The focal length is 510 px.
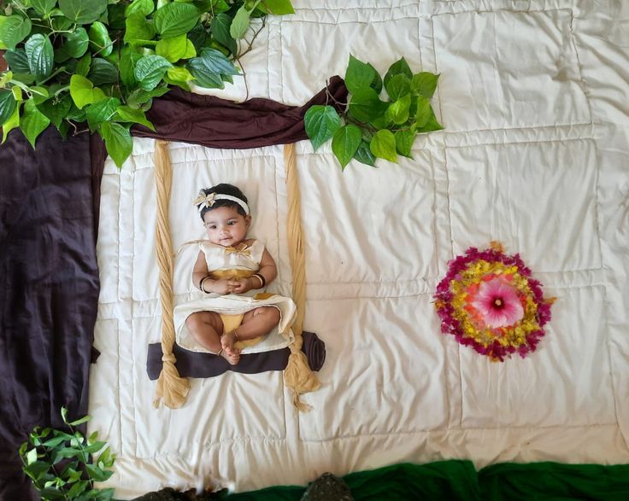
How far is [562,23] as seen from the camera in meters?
1.34

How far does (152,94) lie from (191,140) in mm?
143

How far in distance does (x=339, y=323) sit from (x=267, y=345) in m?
0.18

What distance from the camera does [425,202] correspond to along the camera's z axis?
1.30 meters

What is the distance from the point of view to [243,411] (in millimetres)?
1244

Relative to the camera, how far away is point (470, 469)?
46.6 inches

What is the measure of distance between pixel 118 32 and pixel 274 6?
0.42m

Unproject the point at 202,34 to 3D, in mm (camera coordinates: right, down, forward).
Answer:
(-286, -555, 1321)

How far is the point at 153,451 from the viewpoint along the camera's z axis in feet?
4.09

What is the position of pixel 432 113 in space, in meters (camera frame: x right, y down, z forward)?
(0.29, -0.34, 1.27)

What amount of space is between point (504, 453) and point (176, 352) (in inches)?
32.2

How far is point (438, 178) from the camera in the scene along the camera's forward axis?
1307mm

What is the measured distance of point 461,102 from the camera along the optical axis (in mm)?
1321

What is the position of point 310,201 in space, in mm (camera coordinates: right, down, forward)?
(-10, -124, 1312)

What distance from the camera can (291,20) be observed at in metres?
1.37

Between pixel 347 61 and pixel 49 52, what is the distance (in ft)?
2.42

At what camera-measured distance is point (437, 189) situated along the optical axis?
1.30m

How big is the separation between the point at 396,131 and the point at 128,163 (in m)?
0.70
